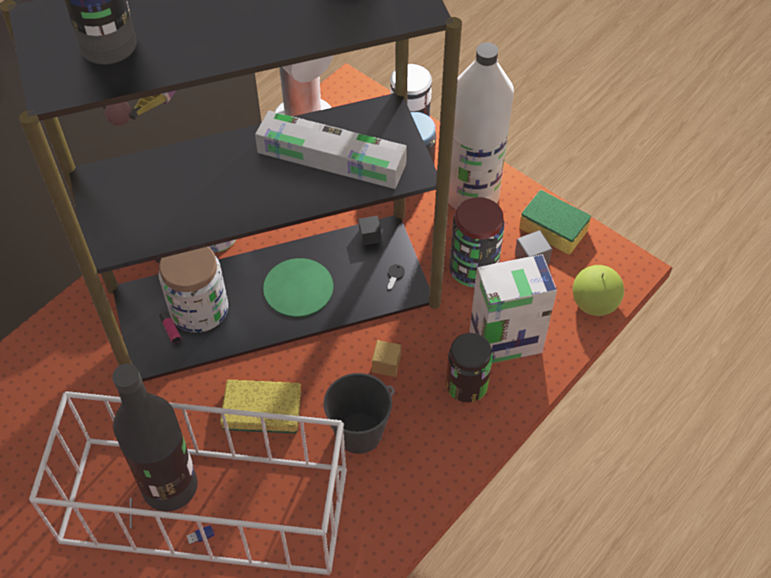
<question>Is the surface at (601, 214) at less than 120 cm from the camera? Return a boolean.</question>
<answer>false</answer>
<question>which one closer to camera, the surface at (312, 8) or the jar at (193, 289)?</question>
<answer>surface at (312, 8)</answer>
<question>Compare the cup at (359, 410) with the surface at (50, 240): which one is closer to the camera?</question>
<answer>cup at (359, 410)</answer>
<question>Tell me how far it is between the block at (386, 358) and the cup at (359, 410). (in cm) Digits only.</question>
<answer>8</answer>
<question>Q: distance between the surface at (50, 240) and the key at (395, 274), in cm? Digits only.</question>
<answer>71</answer>
